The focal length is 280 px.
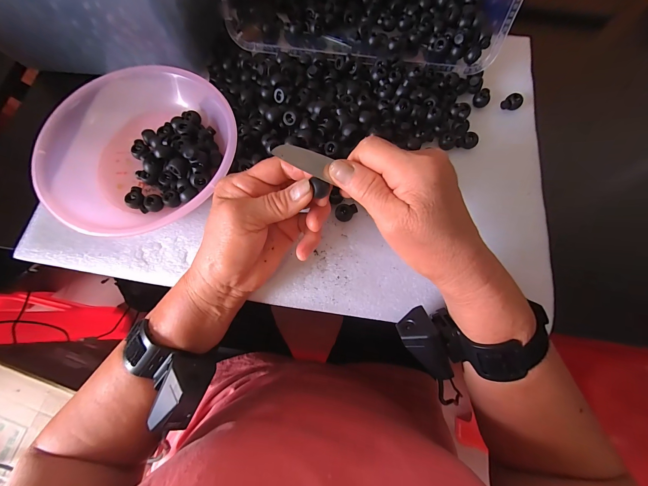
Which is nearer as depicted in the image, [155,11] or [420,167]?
[420,167]

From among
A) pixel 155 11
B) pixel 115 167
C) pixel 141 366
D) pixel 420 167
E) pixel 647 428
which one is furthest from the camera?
pixel 647 428

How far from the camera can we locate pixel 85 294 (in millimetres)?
1068

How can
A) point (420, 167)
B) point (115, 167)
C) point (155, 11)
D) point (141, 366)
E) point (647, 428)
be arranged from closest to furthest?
point (420, 167), point (141, 366), point (155, 11), point (115, 167), point (647, 428)

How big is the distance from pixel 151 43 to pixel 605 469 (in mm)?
566

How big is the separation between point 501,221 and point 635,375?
20.30 inches

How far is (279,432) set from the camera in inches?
8.89

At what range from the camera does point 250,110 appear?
12.16 inches

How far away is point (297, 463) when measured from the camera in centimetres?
20.1

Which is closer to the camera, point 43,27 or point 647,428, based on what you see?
point 43,27

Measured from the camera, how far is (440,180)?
17.7 centimetres

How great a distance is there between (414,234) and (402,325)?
101 millimetres

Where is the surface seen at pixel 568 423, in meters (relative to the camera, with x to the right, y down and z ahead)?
(0.189, 0.139, 0.218)

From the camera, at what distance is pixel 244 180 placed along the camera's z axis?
221mm

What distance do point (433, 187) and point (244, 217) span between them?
0.130 meters

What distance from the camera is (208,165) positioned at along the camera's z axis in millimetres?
283

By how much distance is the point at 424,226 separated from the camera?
0.175 metres

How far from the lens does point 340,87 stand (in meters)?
0.323

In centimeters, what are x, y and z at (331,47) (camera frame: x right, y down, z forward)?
(1.0, -24.4, 35.3)

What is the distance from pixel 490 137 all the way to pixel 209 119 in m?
0.319

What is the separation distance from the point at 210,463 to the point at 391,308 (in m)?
0.183

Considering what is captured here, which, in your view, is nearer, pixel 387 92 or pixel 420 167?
pixel 420 167

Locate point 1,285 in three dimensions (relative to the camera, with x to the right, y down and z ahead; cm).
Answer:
(-70.0, 9.3, 61.3)
